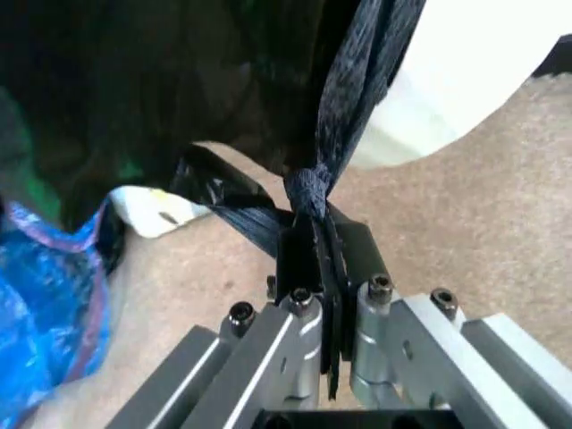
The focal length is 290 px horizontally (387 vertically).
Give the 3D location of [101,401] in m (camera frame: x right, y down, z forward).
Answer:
(-0.321, 0.247, 0.516)

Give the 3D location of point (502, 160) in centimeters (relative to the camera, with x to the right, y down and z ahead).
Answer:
(32.3, -6.2, 41.6)

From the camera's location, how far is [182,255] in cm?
56.9

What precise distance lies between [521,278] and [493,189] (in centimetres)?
10.1

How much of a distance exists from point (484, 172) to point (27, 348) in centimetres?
75.7

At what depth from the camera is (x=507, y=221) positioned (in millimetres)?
385

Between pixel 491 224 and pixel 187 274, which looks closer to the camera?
pixel 491 224

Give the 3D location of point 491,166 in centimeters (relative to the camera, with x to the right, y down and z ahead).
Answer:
(30.8, -5.5, 41.9)

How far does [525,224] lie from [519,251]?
3.2 centimetres

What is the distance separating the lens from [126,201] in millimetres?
554

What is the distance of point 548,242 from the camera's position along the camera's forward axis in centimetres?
35.9

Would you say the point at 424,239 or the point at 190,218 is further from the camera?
the point at 190,218

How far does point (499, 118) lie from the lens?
440 mm

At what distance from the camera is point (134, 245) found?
24.78 inches

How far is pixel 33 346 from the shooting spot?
489mm

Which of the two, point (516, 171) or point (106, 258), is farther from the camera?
point (106, 258)

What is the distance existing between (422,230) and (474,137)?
144mm

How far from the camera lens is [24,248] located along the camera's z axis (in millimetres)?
532

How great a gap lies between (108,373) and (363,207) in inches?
20.01

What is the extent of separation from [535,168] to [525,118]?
0.223ft

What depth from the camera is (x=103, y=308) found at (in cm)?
55.3
